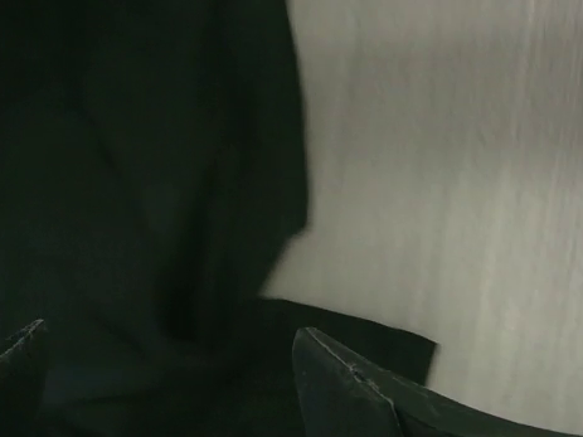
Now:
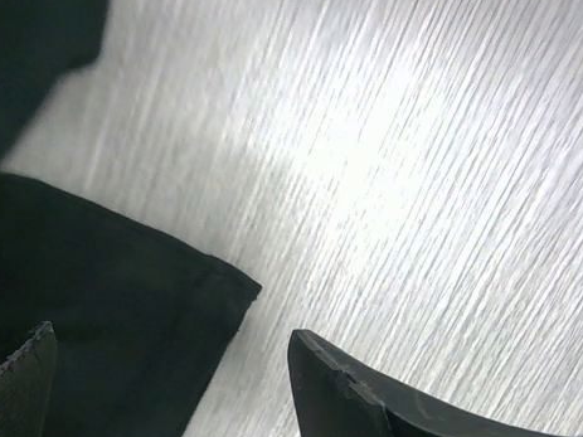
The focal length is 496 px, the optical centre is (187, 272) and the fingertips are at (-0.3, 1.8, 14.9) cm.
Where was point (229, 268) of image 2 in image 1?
[410, 335]
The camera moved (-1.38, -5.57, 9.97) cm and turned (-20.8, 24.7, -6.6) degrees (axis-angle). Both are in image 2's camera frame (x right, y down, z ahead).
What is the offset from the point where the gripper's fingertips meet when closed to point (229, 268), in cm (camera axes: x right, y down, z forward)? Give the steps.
Match in image 1: (410, 335)
Lens distortion: small
Without the rotation = (410, 335) rotated by (20.8, -24.7, 6.6) degrees = (185, 164)
Shift in y = 164 - 268 = -104 px
Pixels from centre = 164 - 272 = -108 px
Depth = (focal length · move down - pixels from centre · move ahead) / shift = (496 · (-5.57) - (-108) · 9.97) / (-104) = (-2762.72 - (-1076.76)) / (-104) = -1685.96 / (-104) = 16.2 cm
Right of the camera = (x - centre x) · depth / focal length = (229 - 187) · 16.2 / 496 = 1.4 cm
Down from the camera = (y - centre y) · depth / focal length = (268 - 272) · 16.2 / 496 = -0.1 cm
From the fingertips = (right, down, depth) - fingertips = (1.4, -0.1, 16.2) - (-0.3, 1.8, 14.9) = (1.7, -1.9, 1.3) cm
Between the fingers? no
